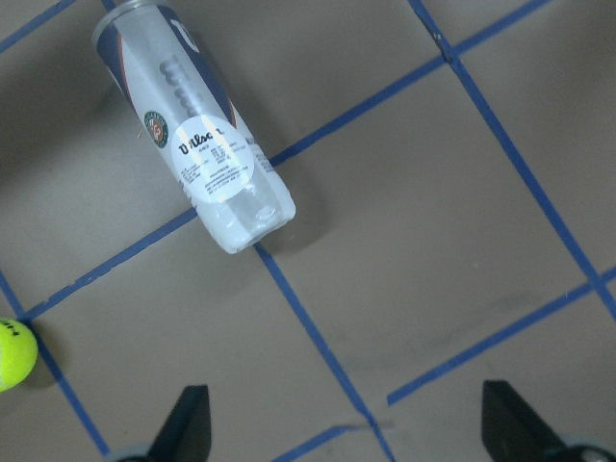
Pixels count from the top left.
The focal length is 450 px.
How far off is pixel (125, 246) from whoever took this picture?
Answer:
Roughly 0.421m.
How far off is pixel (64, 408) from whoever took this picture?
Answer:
Roughly 0.426m.
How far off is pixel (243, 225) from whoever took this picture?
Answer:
Roughly 0.343m.
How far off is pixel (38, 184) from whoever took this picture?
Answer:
Roughly 0.427m.
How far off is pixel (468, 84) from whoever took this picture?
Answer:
Roughly 0.397m.
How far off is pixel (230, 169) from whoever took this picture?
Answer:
Roughly 0.341m.
